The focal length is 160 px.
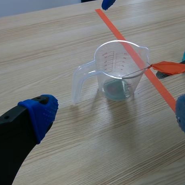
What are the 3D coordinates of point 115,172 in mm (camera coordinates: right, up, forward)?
(36, -124, 238)

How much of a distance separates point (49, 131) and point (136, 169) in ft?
0.522

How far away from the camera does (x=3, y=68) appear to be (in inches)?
15.13

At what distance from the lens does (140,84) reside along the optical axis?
1.111ft

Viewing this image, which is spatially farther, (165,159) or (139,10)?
(139,10)

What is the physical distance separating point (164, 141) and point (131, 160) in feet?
0.228

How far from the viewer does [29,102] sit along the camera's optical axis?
3.54 inches

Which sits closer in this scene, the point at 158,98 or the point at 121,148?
the point at 121,148

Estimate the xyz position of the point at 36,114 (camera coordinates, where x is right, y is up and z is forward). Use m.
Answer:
(-0.032, -0.012, 0.093)

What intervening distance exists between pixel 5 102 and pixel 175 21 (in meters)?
0.525

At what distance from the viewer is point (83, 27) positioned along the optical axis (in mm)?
477

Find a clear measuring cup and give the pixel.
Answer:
(107, 63)

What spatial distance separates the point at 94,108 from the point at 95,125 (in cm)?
3.7

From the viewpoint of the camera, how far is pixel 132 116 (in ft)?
0.961

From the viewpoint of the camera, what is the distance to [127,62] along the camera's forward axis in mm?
317

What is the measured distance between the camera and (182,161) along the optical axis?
242 mm

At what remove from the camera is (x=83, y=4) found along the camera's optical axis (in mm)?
559
